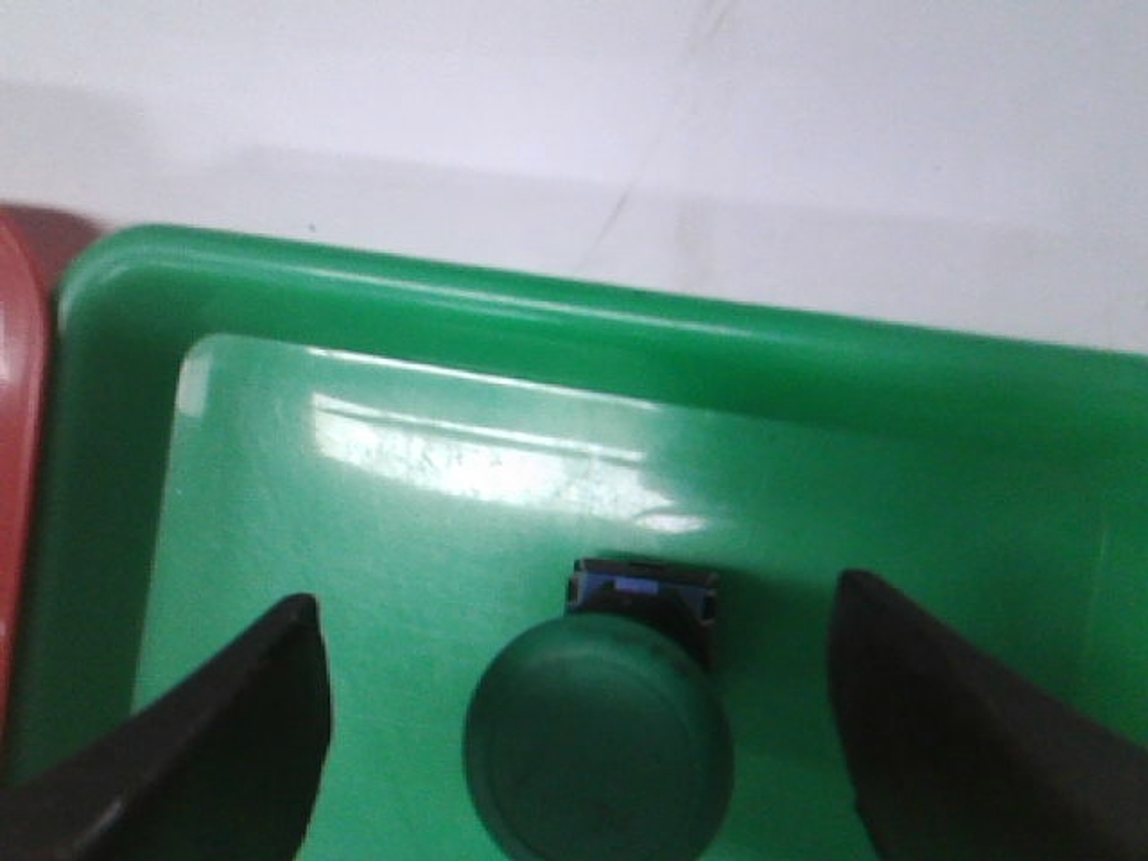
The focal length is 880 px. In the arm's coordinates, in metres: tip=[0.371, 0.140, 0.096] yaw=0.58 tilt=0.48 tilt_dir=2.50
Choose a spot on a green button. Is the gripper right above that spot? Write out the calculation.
Green button: at (600, 745)
Where the gripper would land: (599, 643)
Gap right in the image ≈ 0.000 m
Gap up in the image ≈ -0.013 m
Image right, in the arm's axes = (cos(yaw), sin(yaw)) = (cos(0.58), sin(0.58)) = (0.836, 0.548)
Image up, in the arm's axes = (-sin(yaw), cos(yaw)) = (-0.548, 0.836)
Move = gap right * image right + gap up * image up = 0.000 * (0.836, 0.548) + (-0.013) * (-0.548, 0.836) = (0.007, -0.011) m
Goal = tip + move = (0.371, 0.140) + (0.007, -0.011) = (0.378, 0.129) m
Distance to move = sqrt(0.007^2 + (-0.011)^2) = 0.013 m
Lined up (within 0.02 m)? 0.013 < 0.02, so yes
